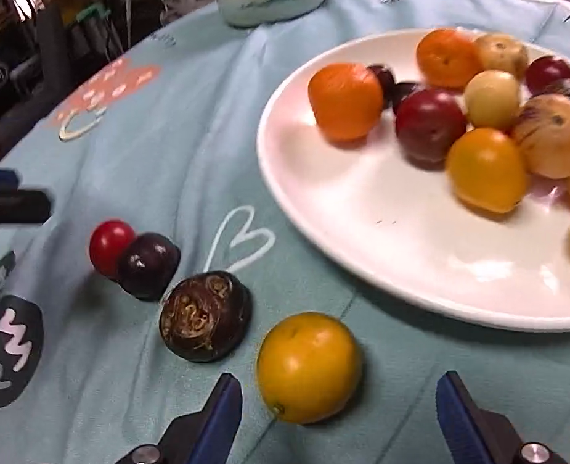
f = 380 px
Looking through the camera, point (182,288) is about 166 mm away.
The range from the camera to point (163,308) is 166 mm.
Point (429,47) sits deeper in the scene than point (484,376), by 101 mm.
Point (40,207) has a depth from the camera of 160 mm.
